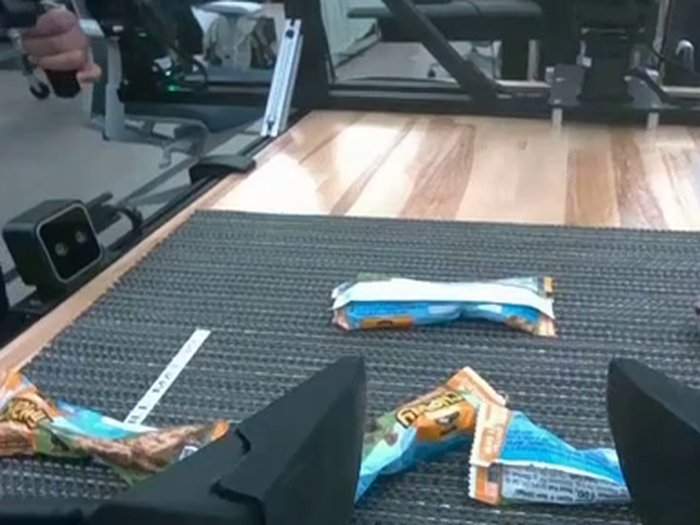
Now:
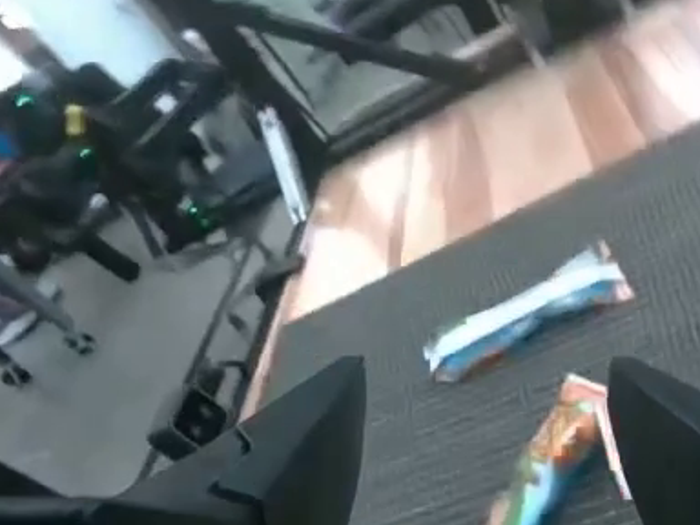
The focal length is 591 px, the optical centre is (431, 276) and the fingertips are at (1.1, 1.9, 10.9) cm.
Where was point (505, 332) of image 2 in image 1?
[423, 308]
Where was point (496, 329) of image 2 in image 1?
[417, 300]
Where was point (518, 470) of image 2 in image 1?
[378, 424]
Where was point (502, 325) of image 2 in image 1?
[423, 299]
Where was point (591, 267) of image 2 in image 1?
[530, 292]
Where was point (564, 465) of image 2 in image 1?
[426, 438]
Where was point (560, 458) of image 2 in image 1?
[425, 430]
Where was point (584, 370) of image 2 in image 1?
[478, 372]
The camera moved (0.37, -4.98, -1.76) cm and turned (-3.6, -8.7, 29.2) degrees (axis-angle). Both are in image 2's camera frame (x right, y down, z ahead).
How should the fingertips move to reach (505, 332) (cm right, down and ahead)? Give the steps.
Match in image 1: (423, 308)
Lens distortion: small
Without the rotation = (423, 308) rotated by (3.6, 8.7, -29.2) degrees = (517, 250)
Disparity in y = 250 − 332 = -82 px
Pixels from centre = 250 − 276 = -26 px
Depth = (focal length × move down − pixels from centre × move ahead) / disparity = (591 × (-4.98) − (-26) × (-1.76)) / (-82) = (-2943.18 − 45.76) / (-82) = -2988.94 / (-82) = 36.5 cm
Right of the camera = (x − centre x) × depth / focal length = (505 − 431) × 36.5 / 591 = 4.6 cm
Down from the camera = (y − centre y) × depth / focal length = (332 − 276) × 36.5 / 591 = 3.5 cm
Offset = (right, down, depth) − fingertips = (4.6, 3.5, 36.5) − (1.1, 1.9, 10.9) = (3.5, 1.6, 25.6) cm
Between the fingers? no
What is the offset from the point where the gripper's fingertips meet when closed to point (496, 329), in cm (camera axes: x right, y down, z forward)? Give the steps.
Match in image 1: (417, 300)
Lens distortion: small
Without the rotation = (417, 300) rotated by (3.6, 8.7, -29.2) degrees = (508, 246)
Disparity in y = 246 − 329 = -83 px
Pixels from centre = 246 − 276 = -30 px
Depth = (focal length × move down − pixels from centre × move ahead) / disparity = (591 × (-4.98) − (-30) × (-1.76)) / (-83) = (-2943.18 − 52.8) / (-83) = -2995.98 / (-83) = 36.1 cm
Right of the camera = (x − centre x) × depth / focal length = (496 − 431) × 36.1 / 591 = 4.0 cm
Down from the camera = (y − centre y) × depth / focal length = (329 − 276) × 36.1 / 591 = 3.2 cm
Offset = (right, down, depth) − fingertips = (4.0, 3.2, 36.1) − (1.1, 1.9, 10.9) = (2.9, 1.3, 25.2) cm
Between the fingers? no
